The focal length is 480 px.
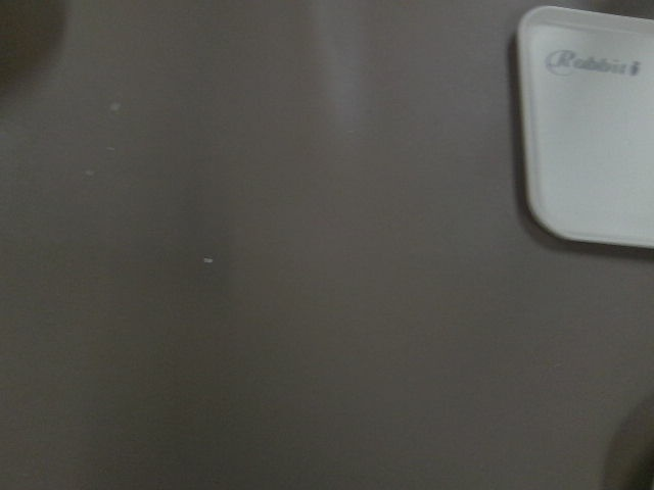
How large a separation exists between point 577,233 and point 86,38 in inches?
17.31

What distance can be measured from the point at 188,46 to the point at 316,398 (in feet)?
1.016

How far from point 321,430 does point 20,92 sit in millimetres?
360

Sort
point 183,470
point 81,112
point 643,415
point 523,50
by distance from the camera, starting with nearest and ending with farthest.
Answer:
1. point 183,470
2. point 643,415
3. point 81,112
4. point 523,50

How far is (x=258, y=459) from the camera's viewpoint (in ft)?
1.067

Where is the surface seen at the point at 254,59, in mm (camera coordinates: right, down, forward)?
(-62, -161, 407)

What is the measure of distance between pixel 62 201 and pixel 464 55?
0.356m

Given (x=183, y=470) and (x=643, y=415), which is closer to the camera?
(x=183, y=470)

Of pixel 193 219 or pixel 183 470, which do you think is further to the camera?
pixel 193 219

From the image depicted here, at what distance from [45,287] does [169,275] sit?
0.089 m

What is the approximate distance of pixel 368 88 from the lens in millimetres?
406

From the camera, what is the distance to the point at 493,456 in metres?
0.333

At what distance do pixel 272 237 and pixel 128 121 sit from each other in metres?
0.153

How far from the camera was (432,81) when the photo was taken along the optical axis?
412 mm

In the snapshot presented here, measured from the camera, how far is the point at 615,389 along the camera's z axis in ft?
1.148

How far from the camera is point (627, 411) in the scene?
34.6 cm

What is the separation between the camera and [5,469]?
31.5 cm

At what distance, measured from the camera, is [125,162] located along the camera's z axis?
1.235 feet

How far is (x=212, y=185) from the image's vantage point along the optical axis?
1.231 ft

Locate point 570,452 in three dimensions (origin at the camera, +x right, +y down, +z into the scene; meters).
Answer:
(0.173, 0.146, 0.336)

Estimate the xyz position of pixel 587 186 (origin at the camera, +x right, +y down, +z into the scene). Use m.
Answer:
(0.214, -0.051, 0.391)

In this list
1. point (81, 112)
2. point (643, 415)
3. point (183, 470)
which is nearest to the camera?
point (183, 470)

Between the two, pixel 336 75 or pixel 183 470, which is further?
pixel 336 75
